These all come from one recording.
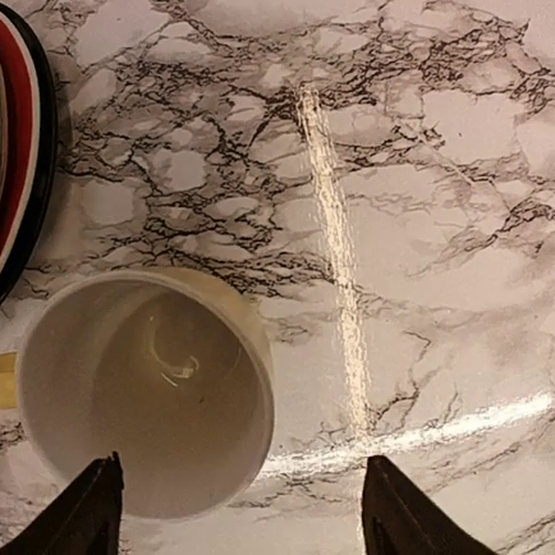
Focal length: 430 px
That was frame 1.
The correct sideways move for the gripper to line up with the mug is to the left.
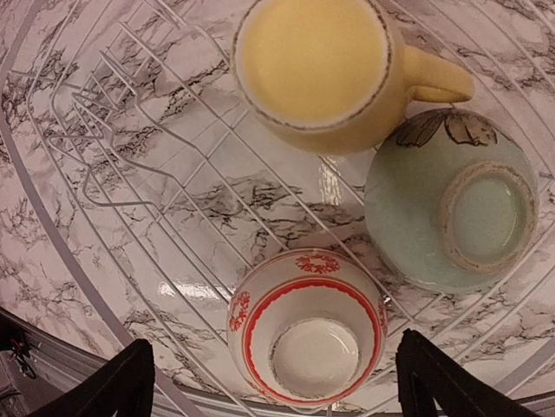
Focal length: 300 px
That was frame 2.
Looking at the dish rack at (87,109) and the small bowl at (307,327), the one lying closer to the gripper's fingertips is the small bowl.
